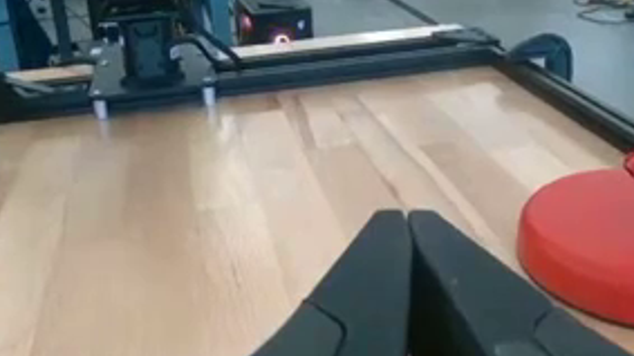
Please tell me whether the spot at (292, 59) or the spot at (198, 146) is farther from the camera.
The spot at (292, 59).
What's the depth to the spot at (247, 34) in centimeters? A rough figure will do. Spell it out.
Two hundred sixty-nine centimetres.
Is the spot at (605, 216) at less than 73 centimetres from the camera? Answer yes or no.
Yes.
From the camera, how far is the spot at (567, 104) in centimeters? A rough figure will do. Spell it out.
Sixty-six centimetres.
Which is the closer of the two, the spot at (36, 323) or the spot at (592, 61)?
The spot at (36, 323).
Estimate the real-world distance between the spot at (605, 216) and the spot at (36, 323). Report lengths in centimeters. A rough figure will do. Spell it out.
Thirty-four centimetres.
